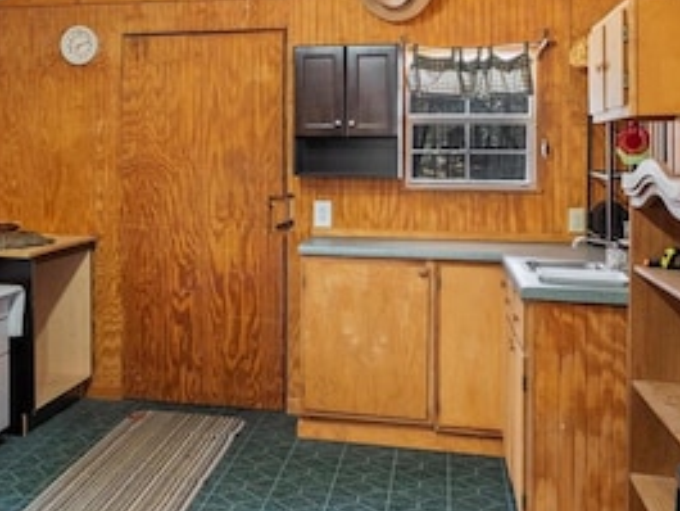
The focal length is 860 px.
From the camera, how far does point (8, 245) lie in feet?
14.0

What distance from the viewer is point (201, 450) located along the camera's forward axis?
422 cm

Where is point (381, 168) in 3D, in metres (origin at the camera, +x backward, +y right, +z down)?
(-4.66, 0.20, -0.47)

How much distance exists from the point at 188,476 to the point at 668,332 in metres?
2.06

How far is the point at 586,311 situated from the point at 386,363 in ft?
4.44

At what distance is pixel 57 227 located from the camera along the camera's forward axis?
496 centimetres

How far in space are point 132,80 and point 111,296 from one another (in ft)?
4.19

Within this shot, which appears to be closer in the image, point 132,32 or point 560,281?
point 560,281

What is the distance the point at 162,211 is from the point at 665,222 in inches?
109

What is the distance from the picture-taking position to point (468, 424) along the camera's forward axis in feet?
14.2

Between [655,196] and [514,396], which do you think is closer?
[655,196]

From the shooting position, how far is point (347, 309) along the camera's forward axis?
4314mm

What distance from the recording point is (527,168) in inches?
182

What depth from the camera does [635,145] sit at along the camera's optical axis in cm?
402

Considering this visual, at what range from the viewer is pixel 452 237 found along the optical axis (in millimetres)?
4742

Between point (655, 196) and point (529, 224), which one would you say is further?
point (529, 224)

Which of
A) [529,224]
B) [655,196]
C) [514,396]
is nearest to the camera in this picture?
[655,196]

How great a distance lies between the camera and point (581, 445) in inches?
128

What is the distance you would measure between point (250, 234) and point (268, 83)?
861mm

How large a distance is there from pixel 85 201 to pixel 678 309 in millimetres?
3225

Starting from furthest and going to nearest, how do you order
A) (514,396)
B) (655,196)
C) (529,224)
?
(529,224)
(514,396)
(655,196)

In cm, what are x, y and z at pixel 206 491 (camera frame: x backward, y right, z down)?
(-373, -58, 100)

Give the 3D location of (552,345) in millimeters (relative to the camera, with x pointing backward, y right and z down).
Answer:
(-3206, 715, 299)
